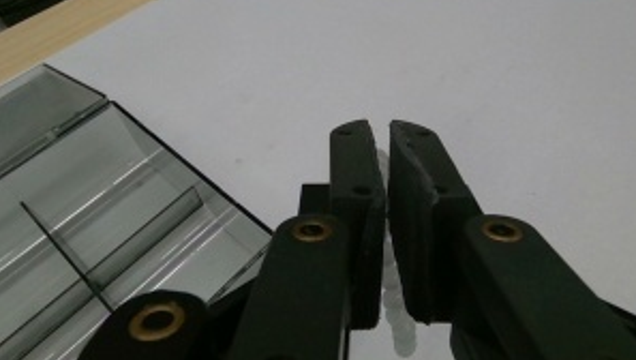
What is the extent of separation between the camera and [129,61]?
325mm

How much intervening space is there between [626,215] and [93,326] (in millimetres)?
253

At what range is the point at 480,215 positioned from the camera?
0.268 feet

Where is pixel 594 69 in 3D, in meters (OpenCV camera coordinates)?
(0.173, -0.069, 0.276)

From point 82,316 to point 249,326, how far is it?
18.8 centimetres

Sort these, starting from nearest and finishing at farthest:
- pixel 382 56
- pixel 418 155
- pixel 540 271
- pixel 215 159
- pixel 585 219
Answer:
1. pixel 540 271
2. pixel 418 155
3. pixel 585 219
4. pixel 215 159
5. pixel 382 56

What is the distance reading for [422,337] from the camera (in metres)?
0.198

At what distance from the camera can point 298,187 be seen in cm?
25.0

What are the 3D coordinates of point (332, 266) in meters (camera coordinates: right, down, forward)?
(0.002, 0.012, 0.068)

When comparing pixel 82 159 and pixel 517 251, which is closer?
pixel 517 251

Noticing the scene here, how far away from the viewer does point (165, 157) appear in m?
0.227

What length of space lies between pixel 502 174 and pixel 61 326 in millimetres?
221

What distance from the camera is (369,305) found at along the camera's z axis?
0.086 meters

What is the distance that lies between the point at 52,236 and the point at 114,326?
183 millimetres

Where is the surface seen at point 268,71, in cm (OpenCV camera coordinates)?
(-3.2, -7.1, 30.5)

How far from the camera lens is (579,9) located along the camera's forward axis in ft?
1.016

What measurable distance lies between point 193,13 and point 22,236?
0.195 meters

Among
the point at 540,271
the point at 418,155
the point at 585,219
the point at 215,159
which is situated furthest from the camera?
the point at 215,159

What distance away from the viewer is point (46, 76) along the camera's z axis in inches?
12.49

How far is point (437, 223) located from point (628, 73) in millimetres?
266

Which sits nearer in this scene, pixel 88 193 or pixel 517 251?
pixel 517 251

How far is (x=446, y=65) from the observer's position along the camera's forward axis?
11.47 inches

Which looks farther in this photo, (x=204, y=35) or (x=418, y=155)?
(x=204, y=35)
